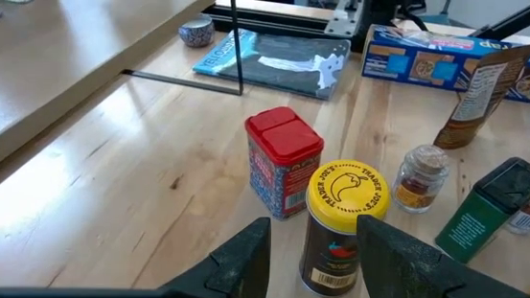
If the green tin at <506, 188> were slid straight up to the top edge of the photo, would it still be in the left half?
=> no
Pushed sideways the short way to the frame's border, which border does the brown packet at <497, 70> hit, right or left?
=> right
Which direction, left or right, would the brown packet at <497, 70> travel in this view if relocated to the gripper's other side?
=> left
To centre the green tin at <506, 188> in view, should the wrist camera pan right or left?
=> right
